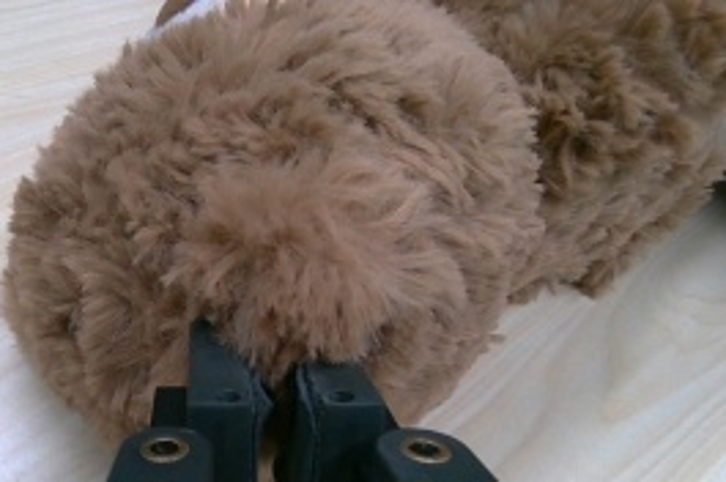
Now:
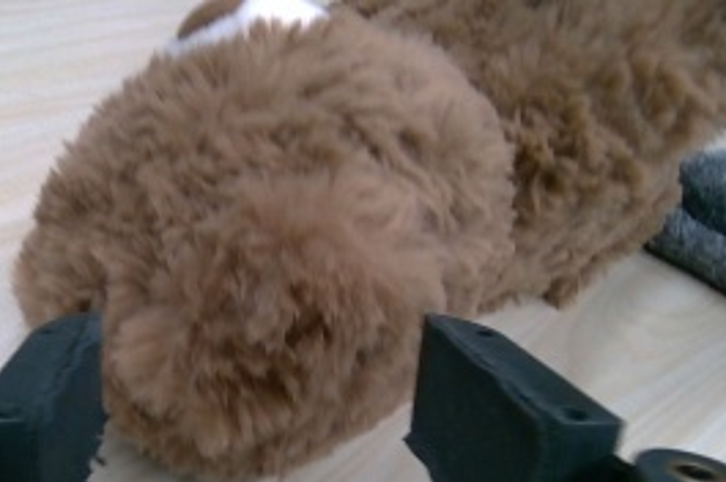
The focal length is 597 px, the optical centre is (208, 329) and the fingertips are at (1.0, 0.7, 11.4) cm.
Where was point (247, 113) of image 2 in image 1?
[224, 93]
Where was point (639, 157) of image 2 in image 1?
[686, 112]
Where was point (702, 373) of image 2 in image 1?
out of view
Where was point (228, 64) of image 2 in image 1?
[202, 42]
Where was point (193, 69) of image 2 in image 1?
[164, 52]
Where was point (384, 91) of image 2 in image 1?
[379, 55]
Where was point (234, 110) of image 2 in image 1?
[210, 92]
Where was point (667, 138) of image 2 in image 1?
[717, 87]
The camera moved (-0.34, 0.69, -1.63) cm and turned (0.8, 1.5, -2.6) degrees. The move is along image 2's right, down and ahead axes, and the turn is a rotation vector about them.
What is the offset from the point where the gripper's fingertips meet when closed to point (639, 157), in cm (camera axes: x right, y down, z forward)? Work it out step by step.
Match in image 1: (686, 112)
Lens distortion: small
With the camera's turn undone = (686, 112) rotated by (-0.8, -1.5, 2.6) degrees = (668, 147)
Disparity in x = 668 - 639 = 29 px
Pixels from centre = 668 - 208 = 460 px
Depth = (focal length * move right - pixels from centre * move ahead) / disparity = (597 * (-0.34) - 460 * (-1.63)) / 29 = (-202.98 - (-749.8)) / 29 = 546.82 / 29 = 18.9 cm
Right of the camera ~ 13.8 cm
Down from the camera ~ -5.5 cm
From the fingertips = (right, down, depth) - fingertips = (13.8, -5.5, 18.9) - (1.0, 0.7, 11.4) = (12.8, -6.2, 7.5) cm
Between the fingers? no
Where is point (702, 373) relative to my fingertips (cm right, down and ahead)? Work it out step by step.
Match in image 1: out of view, so can't triangulate
Depth by eye ~ 25.9 cm
Right of the camera ~ 21.7 cm
Down from the camera ~ 2.0 cm
From the fingertips = (right, down, depth) - fingertips = (21.7, 2.0, 25.9) - (1.0, 0.7, 11.4) = (20.7, 1.3, 14.5) cm
Between the fingers? no
